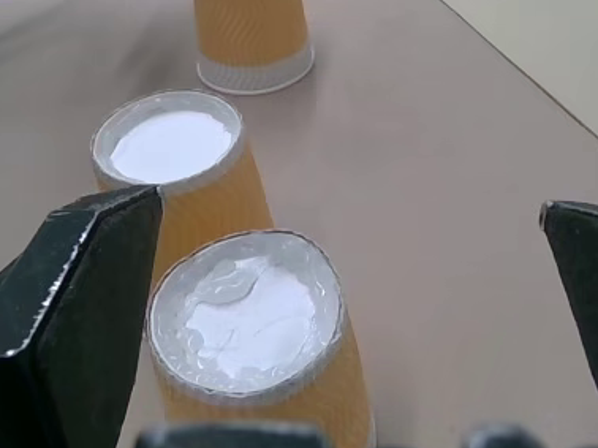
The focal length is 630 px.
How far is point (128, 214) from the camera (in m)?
0.086
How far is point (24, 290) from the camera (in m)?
0.064
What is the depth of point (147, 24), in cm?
42.3
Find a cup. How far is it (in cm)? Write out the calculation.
Pixel: (255, 43)
Edges: (194, 6), (300, 0)
Size in the image = √((300 - 194)² + (6 - 0)²) = 106 px
True size ≈ 5.8 cm
Depth = focal length · true size / size in the image = 630 · 5.8 / 106 = 34.5 cm
